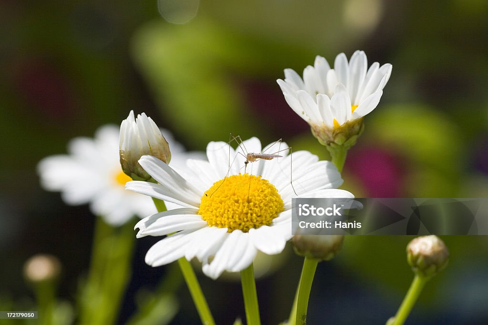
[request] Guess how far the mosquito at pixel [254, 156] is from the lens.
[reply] 0.142 m
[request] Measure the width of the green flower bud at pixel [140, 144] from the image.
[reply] 0.009 m
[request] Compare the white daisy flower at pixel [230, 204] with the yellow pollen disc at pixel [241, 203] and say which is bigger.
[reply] The white daisy flower
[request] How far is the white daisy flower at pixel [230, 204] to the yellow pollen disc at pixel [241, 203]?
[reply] 0.002 m
